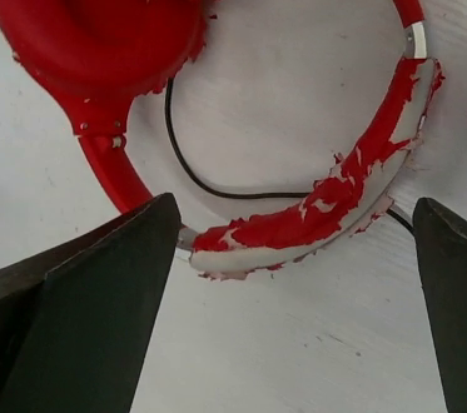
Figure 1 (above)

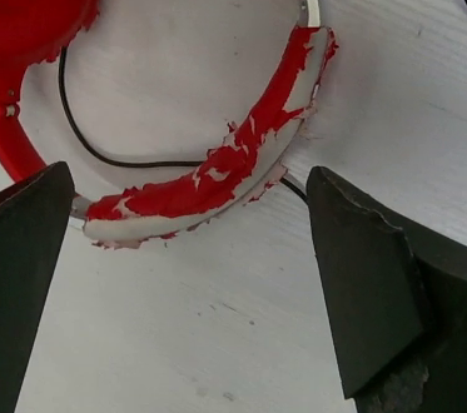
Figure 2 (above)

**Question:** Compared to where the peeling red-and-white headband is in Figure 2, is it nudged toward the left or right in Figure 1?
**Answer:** Right.

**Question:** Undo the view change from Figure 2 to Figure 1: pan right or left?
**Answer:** Right.

